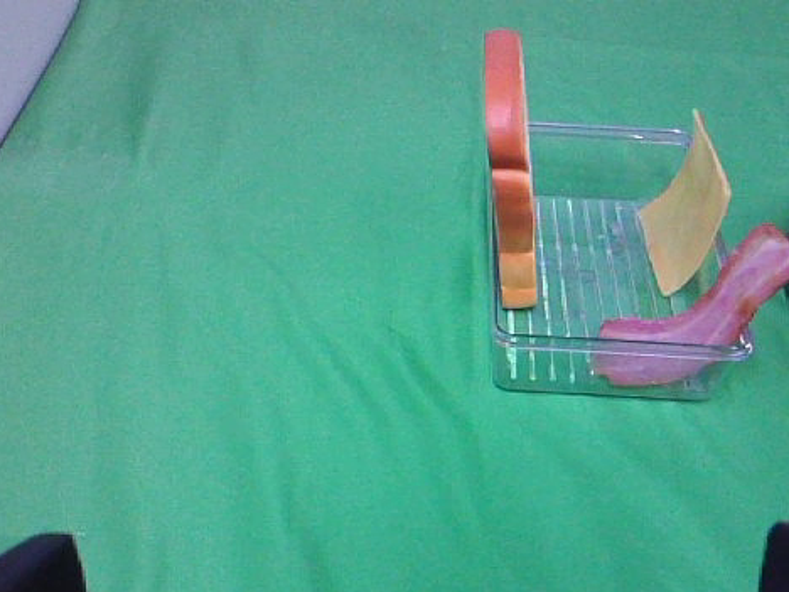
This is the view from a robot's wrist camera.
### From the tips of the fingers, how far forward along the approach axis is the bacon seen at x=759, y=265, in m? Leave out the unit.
0.316

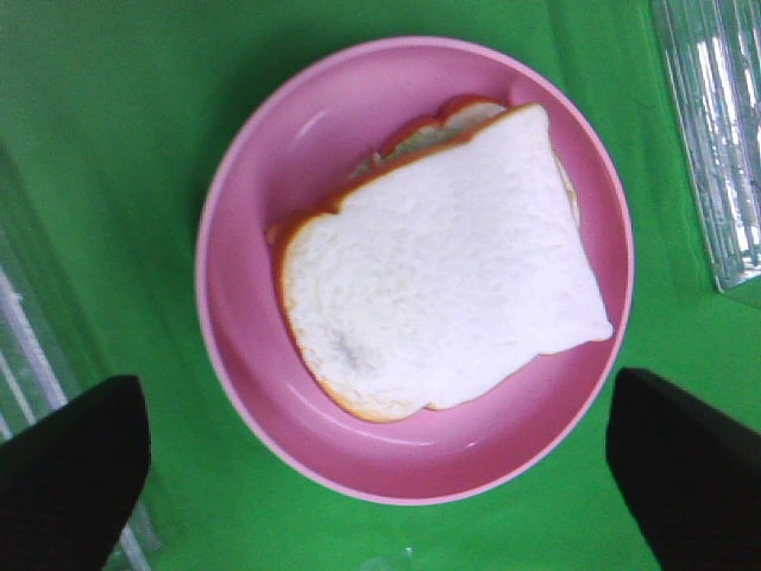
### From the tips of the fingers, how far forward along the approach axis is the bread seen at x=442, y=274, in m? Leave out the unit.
0.126

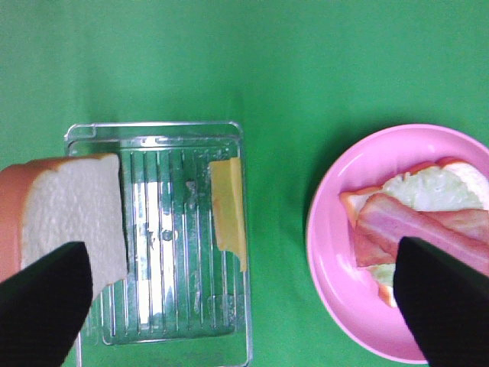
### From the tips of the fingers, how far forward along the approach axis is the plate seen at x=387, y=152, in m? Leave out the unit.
0.226

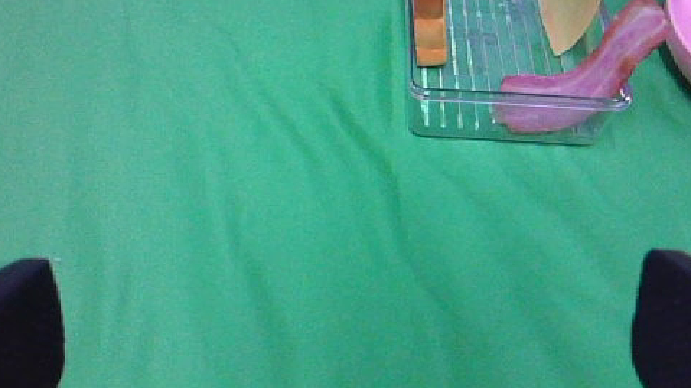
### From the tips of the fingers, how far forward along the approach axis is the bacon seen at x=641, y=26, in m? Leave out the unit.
0.315

